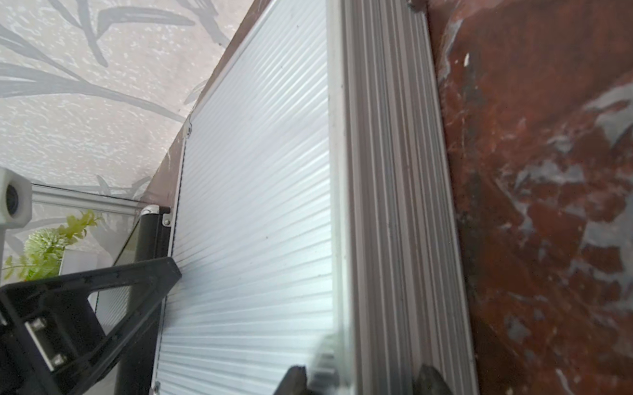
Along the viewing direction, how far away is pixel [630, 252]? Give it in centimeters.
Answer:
About 8.5 cm.
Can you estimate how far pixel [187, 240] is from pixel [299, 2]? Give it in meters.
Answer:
About 0.159 m.
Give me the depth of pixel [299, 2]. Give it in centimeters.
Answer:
About 15.4 cm.
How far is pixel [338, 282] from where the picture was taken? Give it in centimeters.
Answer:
About 9.2 cm.
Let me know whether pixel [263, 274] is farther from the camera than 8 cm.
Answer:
Yes.
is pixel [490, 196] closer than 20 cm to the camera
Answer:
Yes.
